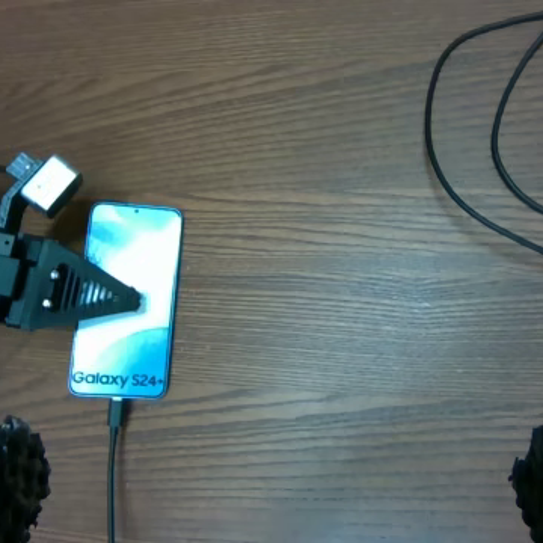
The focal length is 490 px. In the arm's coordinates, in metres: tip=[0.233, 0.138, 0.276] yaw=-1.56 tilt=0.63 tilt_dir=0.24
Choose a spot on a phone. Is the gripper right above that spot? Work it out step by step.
Phone: pixel (133, 246)
Going straight down, the gripper lands at: (354, 382)
Error right in the picture ≈ -0.184 m
Error up in the picture ≈ 0.111 m
Picture right, in the arm's axes = (cos(yaw), sin(yaw)) = (cos(-1.56), sin(-1.56)) = (0.011, -1.000)
Picture up, in the arm's axes = (-sin(yaw), cos(yaw)) = (1.000, 0.011)
Move = error right × picture right + error up × picture up = -0.184 × (0.011, -1.000) + 0.111 × (1.000, 0.011) = (0.109, 0.185) m
New position = tip + move = (0.233, 0.138) + (0.109, 0.185) = (0.342, 0.323) m
Distance to move = √(0.109² + 0.185²) = 0.215 m
Lined up (within 0.02 m)? 0.215 ≥ 0.02, so no
